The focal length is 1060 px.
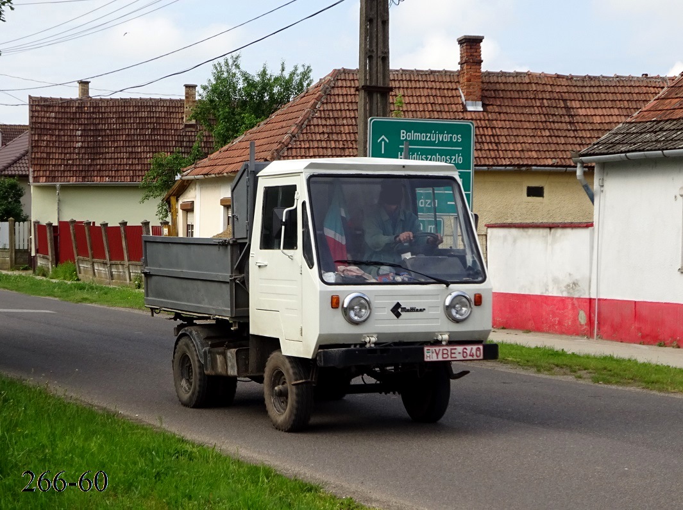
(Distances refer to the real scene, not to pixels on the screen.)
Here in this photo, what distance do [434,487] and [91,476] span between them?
226 cm

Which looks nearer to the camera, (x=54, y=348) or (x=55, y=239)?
(x=54, y=348)

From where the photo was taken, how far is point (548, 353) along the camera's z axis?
611 inches

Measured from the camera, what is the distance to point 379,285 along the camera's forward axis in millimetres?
8828

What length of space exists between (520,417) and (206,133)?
3738cm

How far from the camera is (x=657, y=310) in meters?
17.2

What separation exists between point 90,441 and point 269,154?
62.6 feet

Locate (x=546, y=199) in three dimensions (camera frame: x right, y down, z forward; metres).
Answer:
(5.24, -1.43, 27.02)

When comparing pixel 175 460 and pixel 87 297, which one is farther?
pixel 87 297

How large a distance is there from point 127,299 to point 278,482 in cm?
2020

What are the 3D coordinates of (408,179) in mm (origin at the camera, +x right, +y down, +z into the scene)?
(602, -671, 9453)

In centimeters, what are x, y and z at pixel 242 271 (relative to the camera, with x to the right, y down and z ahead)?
(-92, 15, 983)

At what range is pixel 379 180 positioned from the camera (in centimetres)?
933

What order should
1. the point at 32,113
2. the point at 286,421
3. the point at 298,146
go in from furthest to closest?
the point at 32,113
the point at 298,146
the point at 286,421

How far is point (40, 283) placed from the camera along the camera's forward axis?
32750mm

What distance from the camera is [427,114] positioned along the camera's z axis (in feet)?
92.0

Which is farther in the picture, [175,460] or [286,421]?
[286,421]

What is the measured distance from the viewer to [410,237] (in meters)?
9.22

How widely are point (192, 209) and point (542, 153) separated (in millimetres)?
12488

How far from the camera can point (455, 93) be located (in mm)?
28922

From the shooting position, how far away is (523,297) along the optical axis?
19938mm

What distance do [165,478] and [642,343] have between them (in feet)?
39.9

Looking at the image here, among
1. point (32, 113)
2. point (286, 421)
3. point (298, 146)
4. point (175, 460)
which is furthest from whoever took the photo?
point (32, 113)
